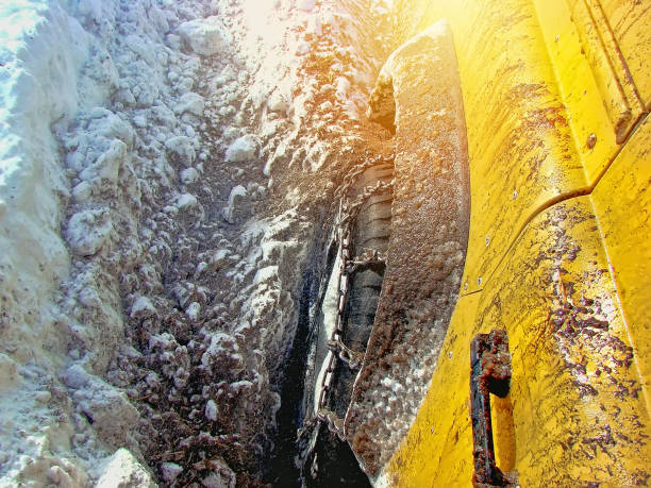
The distance of the point at (311, 117) from the metal chain seen at (344, 286) is about 0.81 m.
Seen from the camera, the ice chunk seen at (204, 35) lies at a depth of 2.59 m.
In camera coordinates, the metal chain seen at (344, 286) has a depth of 1.87 m.
A straight line from the point at (617, 128) to the ice chunk seen at (204, 35) would be 1.88 m long.
Between the point at (231, 62) and the point at (544, 389), the one more in the foreground is the point at (544, 389).
Out of the point at (617, 128) and the point at (311, 117), the one further from the camera is the point at (311, 117).
